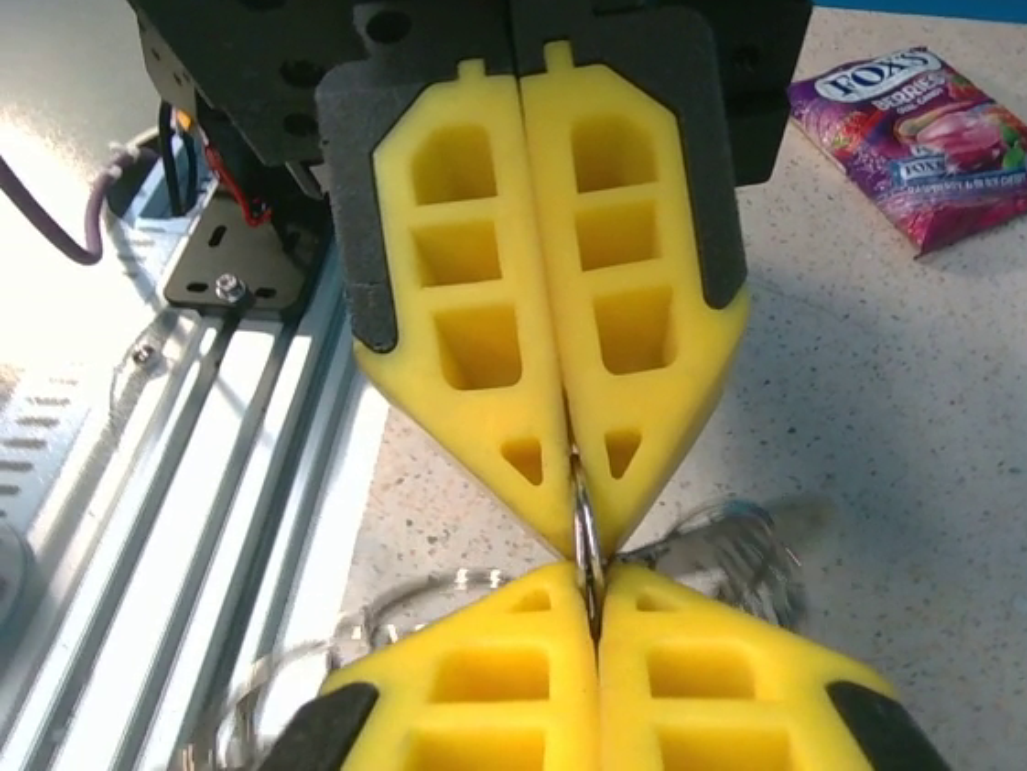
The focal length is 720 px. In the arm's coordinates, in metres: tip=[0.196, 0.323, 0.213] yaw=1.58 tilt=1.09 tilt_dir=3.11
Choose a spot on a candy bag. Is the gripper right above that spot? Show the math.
Candy bag: at (949, 165)
Where the gripper would land: (553, 768)
Error right in the image ~ 0.219 m
Error up in the image ~ 0.297 m
Image right, in the arm's axes = (cos(yaw), sin(yaw)) = (cos(1.58), sin(1.58)) = (-0.009, 1.000)
Image up, in the arm's axes = (-sin(yaw), cos(yaw)) = (-1.000, -0.009)
Move = error right * image right + error up * image up = 0.219 * (-0.009, 1.000) + 0.297 * (-1.000, -0.009) = (-0.299, 0.216) m
Target = tip + move = (0.196, 0.323) + (-0.299, 0.216) = (-0.103, 0.539) m
Length of the move = sqrt((-0.299)**2 + 0.216**2) = 0.369 m
Lined up (within 0.02 m)? 0.369 >= 0.02, so no
